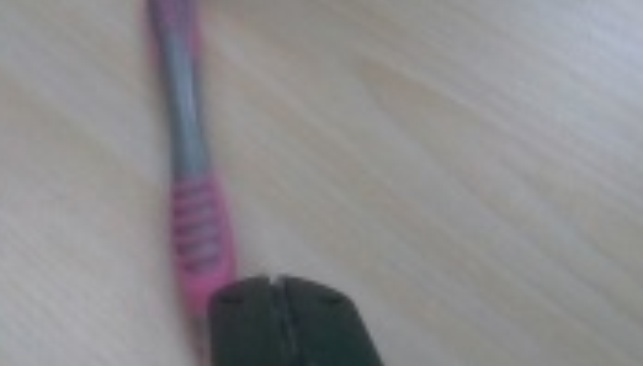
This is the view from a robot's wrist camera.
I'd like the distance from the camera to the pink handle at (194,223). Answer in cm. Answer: 17.7
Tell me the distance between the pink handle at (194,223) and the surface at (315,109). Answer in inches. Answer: 2.0
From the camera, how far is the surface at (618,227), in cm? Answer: 20.1
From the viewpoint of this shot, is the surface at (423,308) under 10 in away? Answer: Yep
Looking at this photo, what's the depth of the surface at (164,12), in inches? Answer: 8.5
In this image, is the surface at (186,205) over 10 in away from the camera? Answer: Nope
